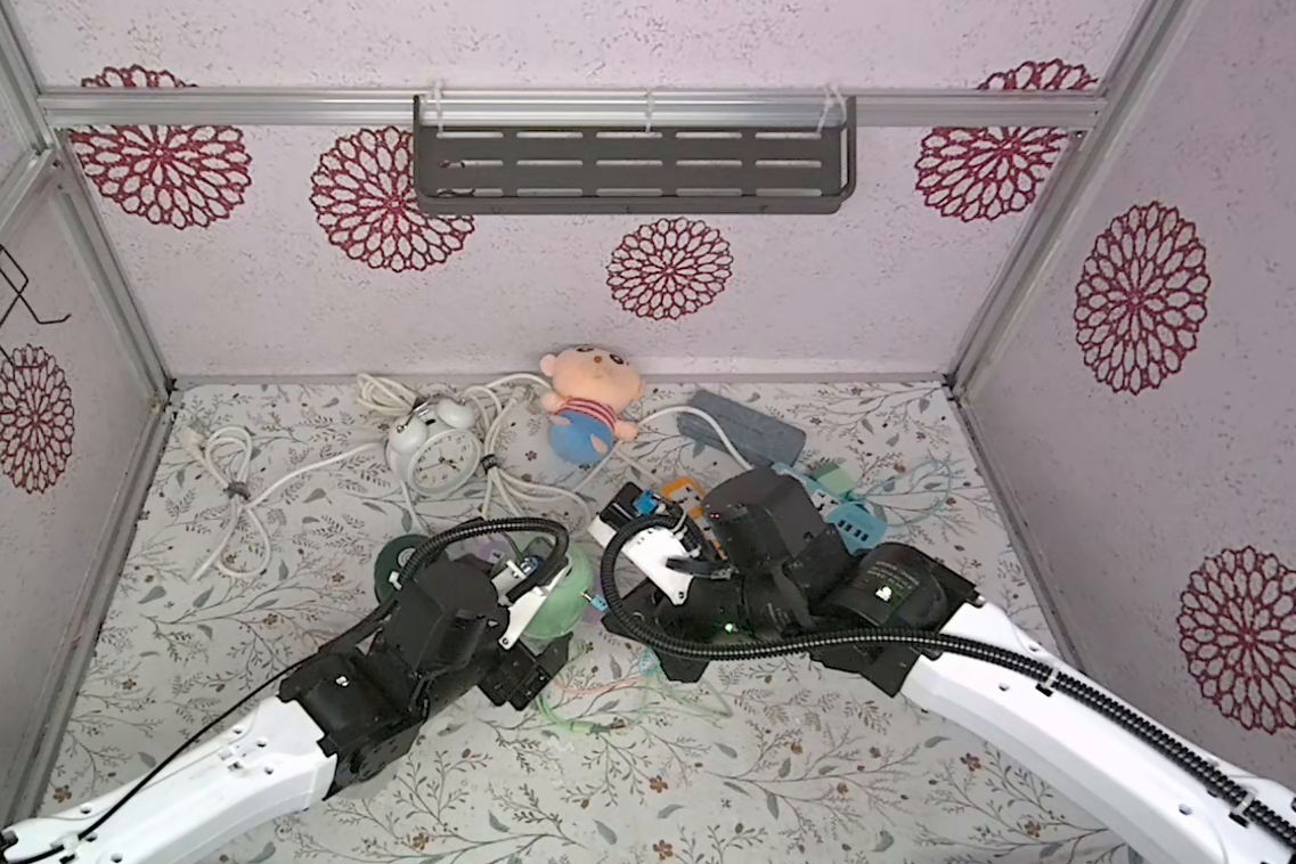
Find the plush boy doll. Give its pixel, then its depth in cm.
(586, 392), 112.4 cm
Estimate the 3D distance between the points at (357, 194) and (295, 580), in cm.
48.3
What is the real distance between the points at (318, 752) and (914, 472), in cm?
89.7
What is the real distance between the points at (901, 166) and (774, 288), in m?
0.218
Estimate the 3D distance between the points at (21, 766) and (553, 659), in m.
0.642
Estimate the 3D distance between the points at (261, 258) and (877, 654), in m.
0.913
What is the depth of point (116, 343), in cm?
118.2
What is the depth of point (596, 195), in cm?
95.5
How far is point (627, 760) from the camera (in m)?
0.887
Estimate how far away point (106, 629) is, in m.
0.984
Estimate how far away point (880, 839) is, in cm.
83.8
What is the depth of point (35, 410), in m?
0.981
